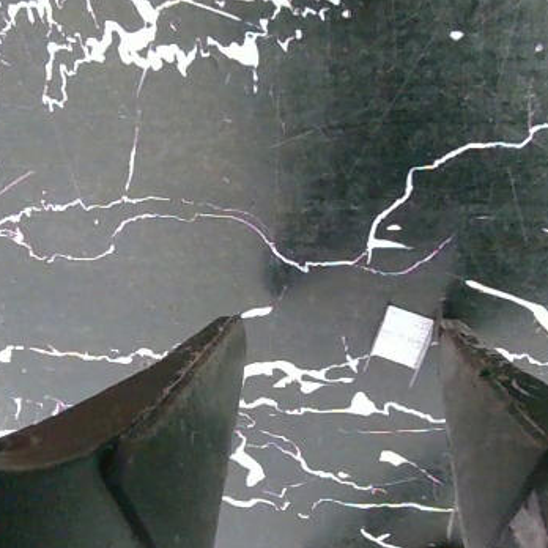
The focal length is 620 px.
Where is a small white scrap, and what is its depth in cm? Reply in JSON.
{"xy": [403, 337], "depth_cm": 15.6}
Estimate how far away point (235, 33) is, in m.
0.13
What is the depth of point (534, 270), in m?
0.14
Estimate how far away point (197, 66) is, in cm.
13.3
